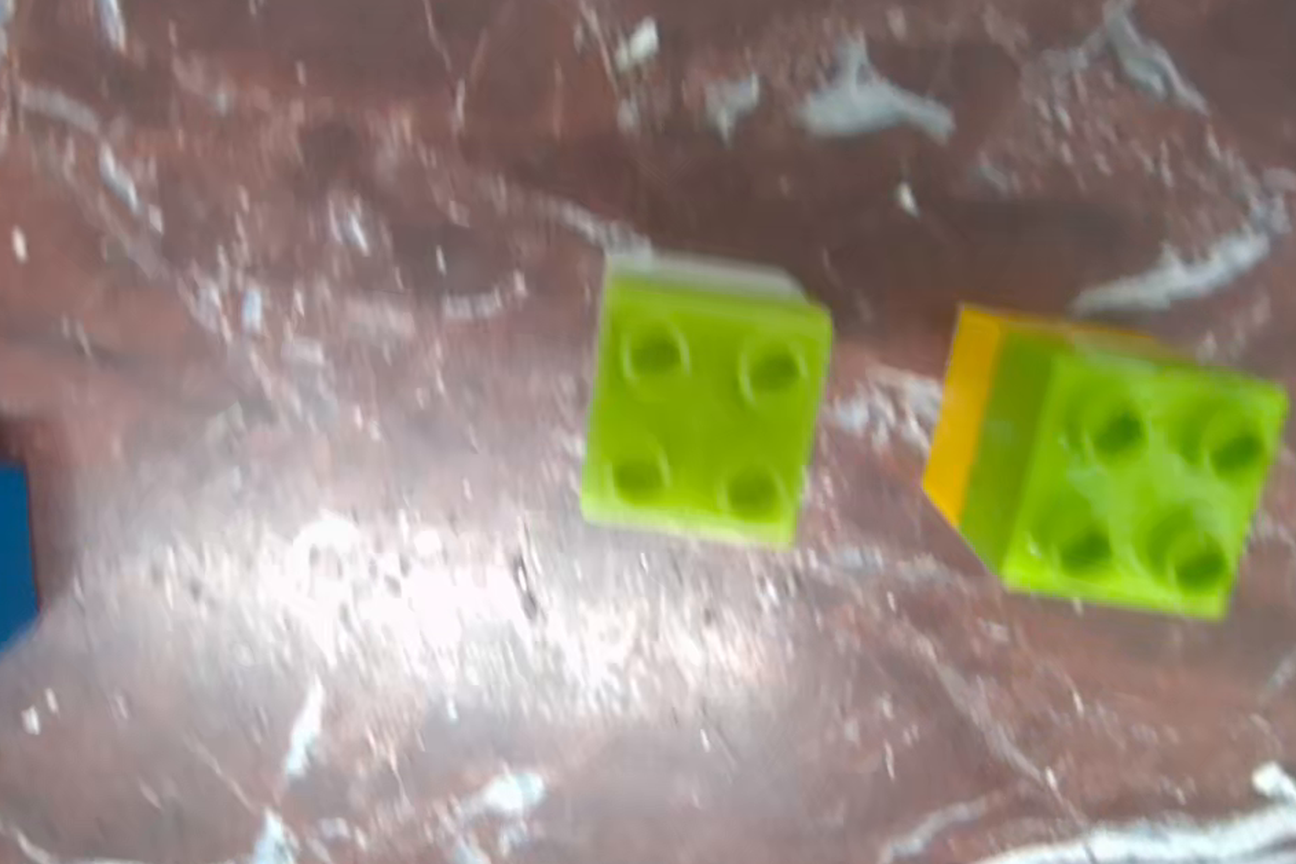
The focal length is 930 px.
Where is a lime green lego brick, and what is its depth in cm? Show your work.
Location: (1124, 458)
Edges: (1090, 600), (1147, 358)
Size in the image = sqrt((1147 - 1090)^2 + (600 - 358)^2) = 249 px
Actual size ≈ 3.3 cm
Distance = focal length * actual size / size in the image = 930 * 3.3 / 249 = 12.3 cm
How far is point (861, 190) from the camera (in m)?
0.160
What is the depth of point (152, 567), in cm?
18.6
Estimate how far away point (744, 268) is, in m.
0.165
